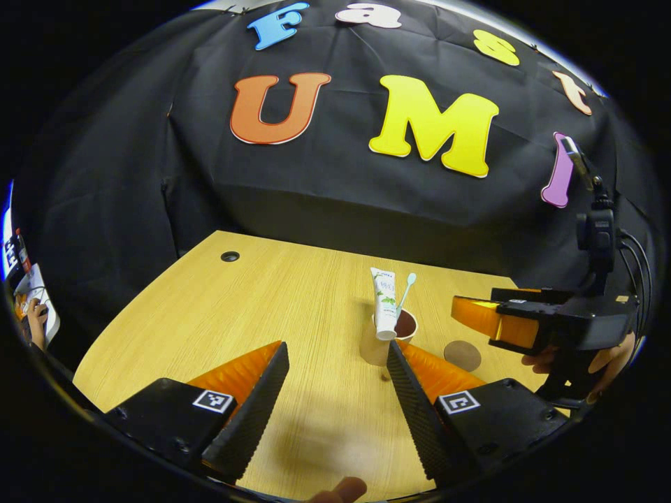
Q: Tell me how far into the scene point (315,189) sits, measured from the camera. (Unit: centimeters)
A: 59.2
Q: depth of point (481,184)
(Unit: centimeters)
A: 51.6
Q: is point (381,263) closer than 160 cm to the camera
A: Yes
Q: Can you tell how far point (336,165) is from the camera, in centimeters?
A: 55.9
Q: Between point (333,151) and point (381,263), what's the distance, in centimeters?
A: 39.3
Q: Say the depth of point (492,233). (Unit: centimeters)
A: 58.0
